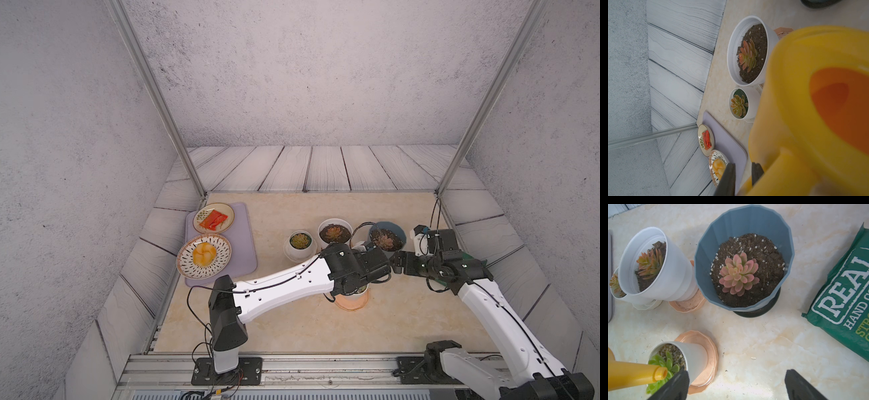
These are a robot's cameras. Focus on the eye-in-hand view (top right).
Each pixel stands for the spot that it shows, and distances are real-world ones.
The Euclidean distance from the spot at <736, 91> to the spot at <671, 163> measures 0.588 metres.
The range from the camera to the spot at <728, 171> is 0.070 metres.
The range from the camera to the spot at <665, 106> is 0.625 metres.
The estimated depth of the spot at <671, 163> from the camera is 0.604 metres.
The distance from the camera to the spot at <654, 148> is 0.636 metres.
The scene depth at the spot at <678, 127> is 0.733 metres.
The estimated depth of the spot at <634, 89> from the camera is 0.502 metres.
